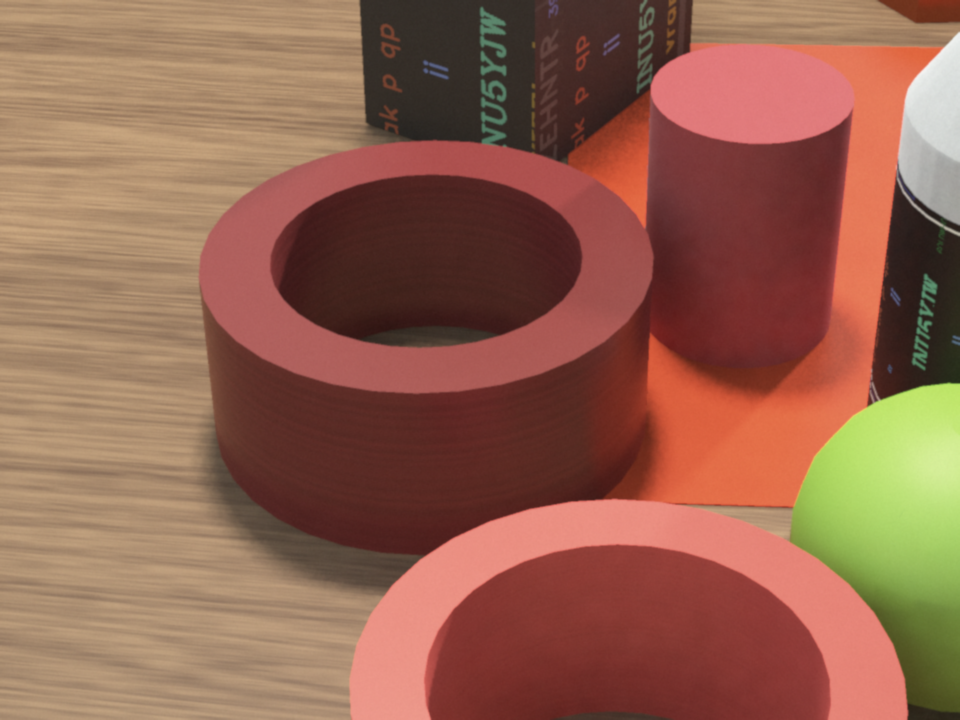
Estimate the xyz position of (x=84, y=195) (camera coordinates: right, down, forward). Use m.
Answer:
(-0.118, -0.049, 0.620)

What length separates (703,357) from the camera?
21.50 inches

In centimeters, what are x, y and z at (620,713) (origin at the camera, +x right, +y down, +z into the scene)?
(3.0, 7.6, 44.6)

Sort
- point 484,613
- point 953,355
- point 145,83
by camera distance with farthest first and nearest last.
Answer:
point 145,83
point 953,355
point 484,613

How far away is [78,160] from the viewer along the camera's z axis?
2.087ft

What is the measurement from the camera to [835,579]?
16.11 inches

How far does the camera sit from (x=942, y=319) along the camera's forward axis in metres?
0.455

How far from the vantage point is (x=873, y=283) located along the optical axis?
0.576 meters

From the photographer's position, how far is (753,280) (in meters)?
0.529

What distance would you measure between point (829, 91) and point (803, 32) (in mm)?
179

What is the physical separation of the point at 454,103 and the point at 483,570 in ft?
0.795

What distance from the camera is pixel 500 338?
0.475 meters

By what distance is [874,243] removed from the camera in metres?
0.593

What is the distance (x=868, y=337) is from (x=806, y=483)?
0.419 ft

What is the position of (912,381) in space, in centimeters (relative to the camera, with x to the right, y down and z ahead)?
(9.8, 0.5, 47.1)

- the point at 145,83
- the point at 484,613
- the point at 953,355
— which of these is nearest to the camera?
the point at 484,613

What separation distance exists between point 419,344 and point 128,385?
0.256ft

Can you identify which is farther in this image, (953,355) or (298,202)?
(298,202)

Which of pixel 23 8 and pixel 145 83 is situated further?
pixel 23 8

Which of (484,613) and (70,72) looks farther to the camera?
(70,72)

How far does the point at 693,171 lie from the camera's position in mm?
516

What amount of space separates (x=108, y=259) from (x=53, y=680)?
6.62 inches

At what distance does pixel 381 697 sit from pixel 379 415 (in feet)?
0.307
